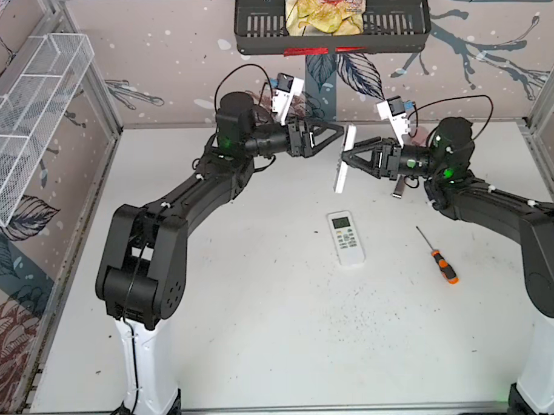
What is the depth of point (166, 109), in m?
1.241
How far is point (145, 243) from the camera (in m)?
0.576
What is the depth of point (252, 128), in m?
0.763
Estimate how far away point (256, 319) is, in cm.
88.1
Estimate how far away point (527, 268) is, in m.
0.563
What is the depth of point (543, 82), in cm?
118.0
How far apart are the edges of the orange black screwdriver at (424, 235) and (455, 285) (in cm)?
12.6
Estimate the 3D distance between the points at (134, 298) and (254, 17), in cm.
65.7
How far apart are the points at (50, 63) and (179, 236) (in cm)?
62.3
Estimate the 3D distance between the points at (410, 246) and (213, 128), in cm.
64.2
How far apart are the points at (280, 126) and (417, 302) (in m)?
0.463
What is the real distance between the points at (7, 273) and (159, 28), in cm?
61.6
